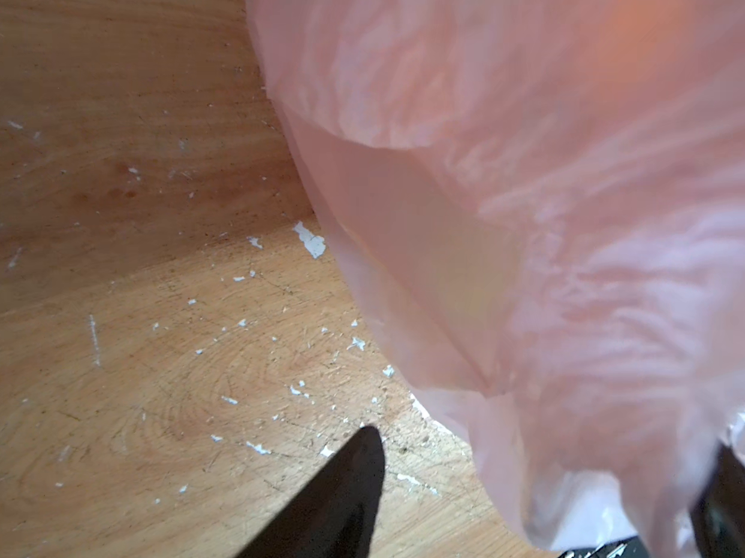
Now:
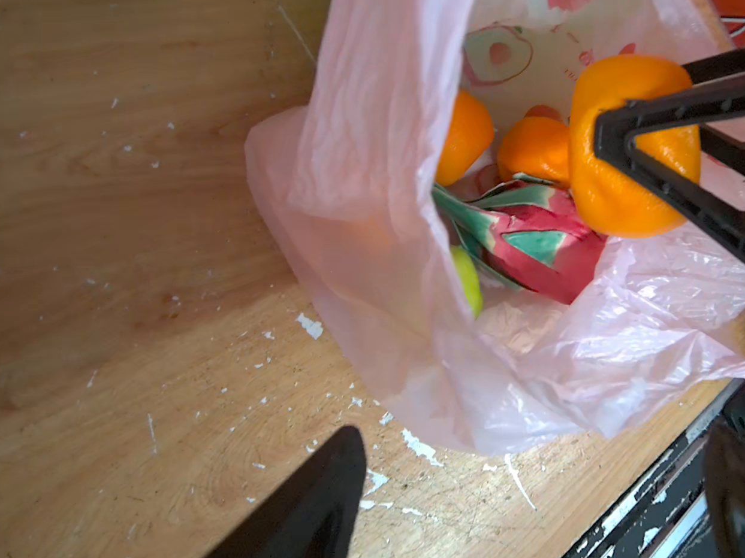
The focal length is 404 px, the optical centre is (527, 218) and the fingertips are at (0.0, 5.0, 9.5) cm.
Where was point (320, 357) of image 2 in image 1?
[319, 281]
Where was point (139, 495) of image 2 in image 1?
[75, 412]
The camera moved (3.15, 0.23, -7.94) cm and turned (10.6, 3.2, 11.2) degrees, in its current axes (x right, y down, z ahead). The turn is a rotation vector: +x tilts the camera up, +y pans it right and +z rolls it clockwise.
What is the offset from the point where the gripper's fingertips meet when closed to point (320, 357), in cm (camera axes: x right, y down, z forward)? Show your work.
Match in image 1: (319, 281)
Lens distortion: small, but non-square pixels can throw off triangulation
Depth by eye ≈ 27.6 cm
Right of the camera ≈ -14.2 cm
Down from the camera ≈ 8.9 cm
From the fingertips = (right, down, depth) - fingertips = (-14.2, 8.9, 27.6) - (0.0, 5.0, 9.5) = (-14.2, 3.9, 18.1) cm
Between the fingers? no
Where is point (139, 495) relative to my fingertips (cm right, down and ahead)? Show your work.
Match in image 1: (75, 412)
Lens distortion: small
Without the rotation = (75, 412) rotated by (-10.6, -3.2, -11.2) degrees = (12, 645)
Shift in y = 645 - 495 = 150 px
Pixels from centre = 645 - 218 = 427 px
Depth = (focal length * move down - pixels from centre * move ahead) / shift = (404 * 0.23 - 427 * (-7.94)) / 150 = (92.92 - (-3390.38)) / 150 = 3483.3 / 150 = 23.2 cm
Right of the camera ≈ -22.4 cm
Down from the camera ≈ 15.0 cm
From the fingertips = (right, down, depth) - fingertips = (-22.4, 15.0, 23.2) - (0.0, 5.0, 9.5) = (-22.4, 10.0, 13.7) cm
Between the fingers? no
